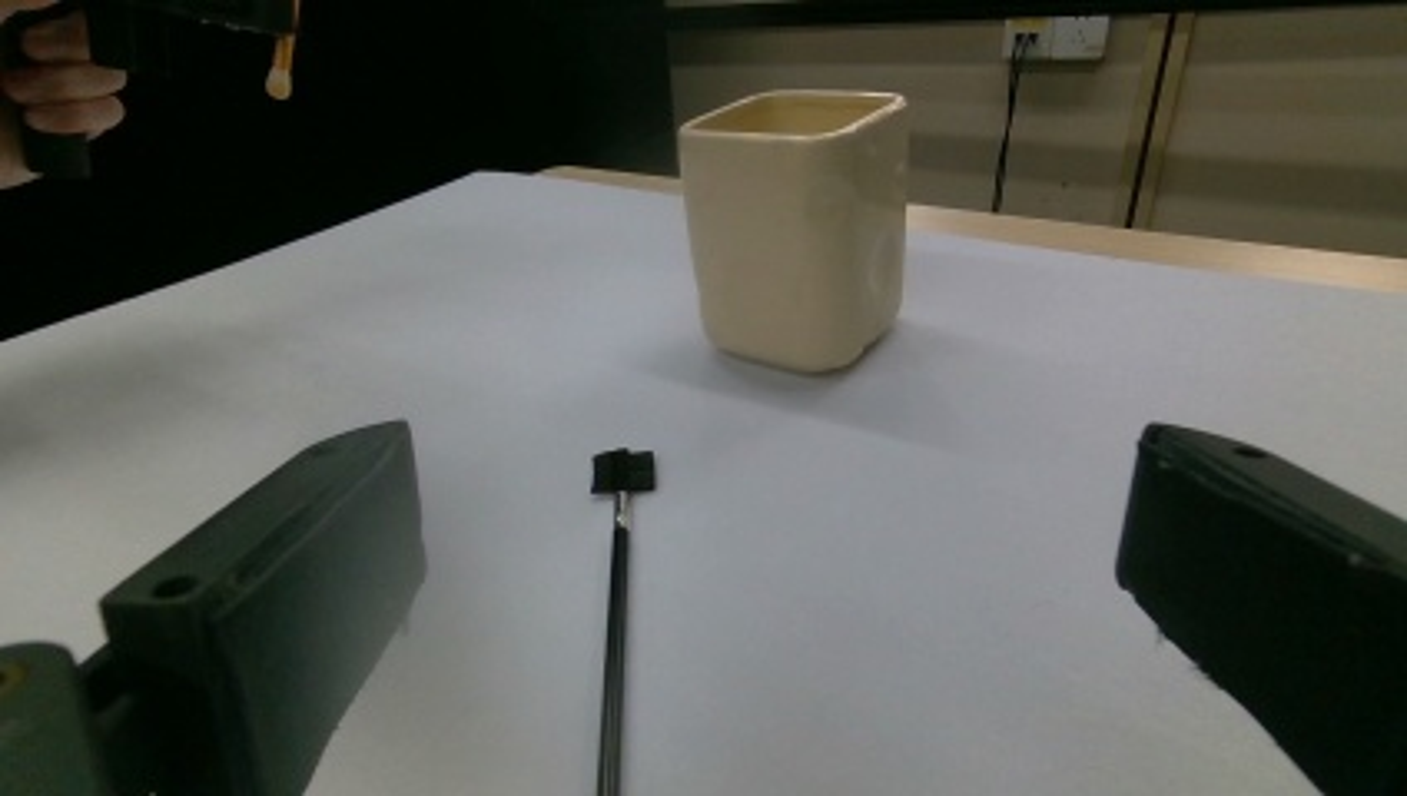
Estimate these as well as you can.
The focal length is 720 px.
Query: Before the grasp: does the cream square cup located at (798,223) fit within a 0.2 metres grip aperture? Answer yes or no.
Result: Yes.
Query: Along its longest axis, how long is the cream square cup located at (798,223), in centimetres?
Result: 13.7 centimetres.
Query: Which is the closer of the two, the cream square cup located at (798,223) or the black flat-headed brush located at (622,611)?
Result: The black flat-headed brush.
